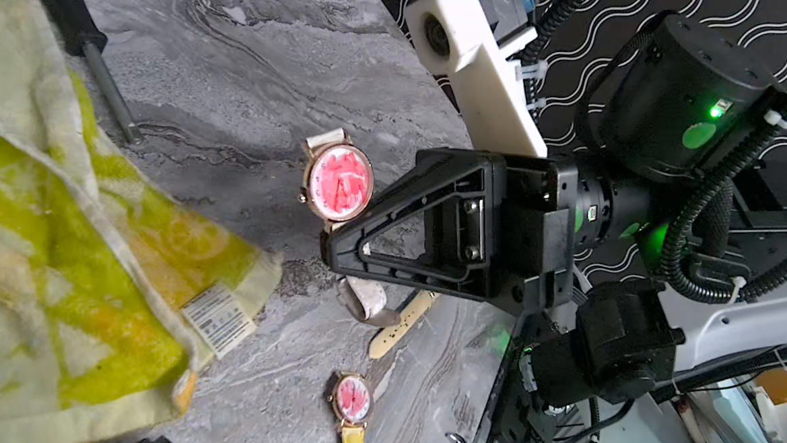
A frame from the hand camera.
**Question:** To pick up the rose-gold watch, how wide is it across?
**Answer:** 29 millimeters

